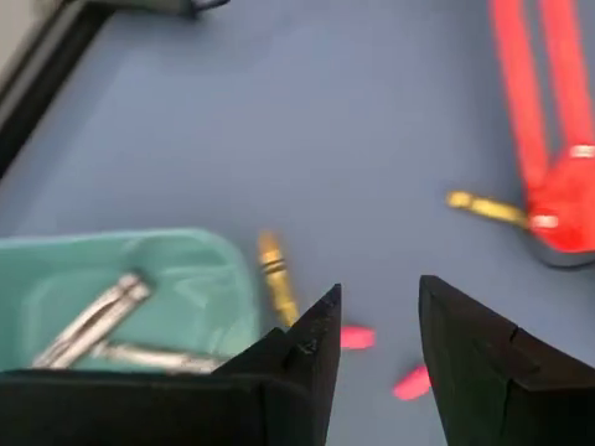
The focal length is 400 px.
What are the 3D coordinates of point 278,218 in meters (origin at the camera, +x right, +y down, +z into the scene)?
(-0.010, -0.002, 0.231)

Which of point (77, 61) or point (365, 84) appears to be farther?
point (77, 61)

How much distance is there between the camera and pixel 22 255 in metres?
0.20

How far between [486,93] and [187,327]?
21.6 cm

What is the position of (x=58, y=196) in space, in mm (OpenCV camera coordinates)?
(-141, -16, 250)

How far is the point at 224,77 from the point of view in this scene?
0.25m

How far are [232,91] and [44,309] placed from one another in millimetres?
164

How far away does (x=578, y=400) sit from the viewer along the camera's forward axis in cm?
4.2

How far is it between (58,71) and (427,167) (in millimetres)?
229

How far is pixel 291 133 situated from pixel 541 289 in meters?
0.17

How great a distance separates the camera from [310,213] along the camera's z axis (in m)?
0.23

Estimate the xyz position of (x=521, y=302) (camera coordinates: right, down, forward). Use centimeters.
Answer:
(12.2, 4.3, 20.7)

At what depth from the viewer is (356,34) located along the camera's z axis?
0.24 m

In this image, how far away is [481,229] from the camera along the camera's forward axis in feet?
0.70

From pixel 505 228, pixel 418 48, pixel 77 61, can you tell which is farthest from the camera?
pixel 77 61

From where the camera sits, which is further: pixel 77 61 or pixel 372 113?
pixel 77 61

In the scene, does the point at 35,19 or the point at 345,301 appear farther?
the point at 35,19

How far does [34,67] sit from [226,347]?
0.20m

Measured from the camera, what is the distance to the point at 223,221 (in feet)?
0.77

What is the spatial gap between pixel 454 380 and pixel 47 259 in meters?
0.21

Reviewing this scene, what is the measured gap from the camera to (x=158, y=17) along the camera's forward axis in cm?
25.8

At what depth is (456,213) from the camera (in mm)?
218

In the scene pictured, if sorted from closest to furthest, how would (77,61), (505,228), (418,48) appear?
(505,228), (418,48), (77,61)
